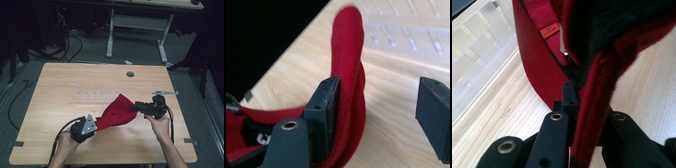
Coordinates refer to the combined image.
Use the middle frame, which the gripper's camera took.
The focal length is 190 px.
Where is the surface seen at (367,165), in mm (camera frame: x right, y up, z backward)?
(37, -102, -238)

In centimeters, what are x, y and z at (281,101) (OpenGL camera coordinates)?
(-12.1, -3.8, -44.5)

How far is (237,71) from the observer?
811mm

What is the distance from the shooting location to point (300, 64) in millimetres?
489

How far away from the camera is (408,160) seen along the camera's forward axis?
0.688 ft

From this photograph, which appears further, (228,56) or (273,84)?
(228,56)

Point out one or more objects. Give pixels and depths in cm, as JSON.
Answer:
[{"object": "cap", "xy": [349, 36], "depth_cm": 12.9}]

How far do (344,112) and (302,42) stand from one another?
480 millimetres

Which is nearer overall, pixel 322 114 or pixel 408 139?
pixel 322 114

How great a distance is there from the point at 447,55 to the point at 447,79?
0.03 m

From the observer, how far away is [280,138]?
6.8 cm

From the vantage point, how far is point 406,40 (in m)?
0.26

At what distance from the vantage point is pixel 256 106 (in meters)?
0.50

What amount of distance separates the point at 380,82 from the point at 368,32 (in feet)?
0.28

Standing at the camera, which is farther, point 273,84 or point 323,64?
point 273,84

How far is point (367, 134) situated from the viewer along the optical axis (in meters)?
0.26

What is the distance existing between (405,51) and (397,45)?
1.4cm

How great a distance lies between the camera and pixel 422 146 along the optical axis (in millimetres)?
208
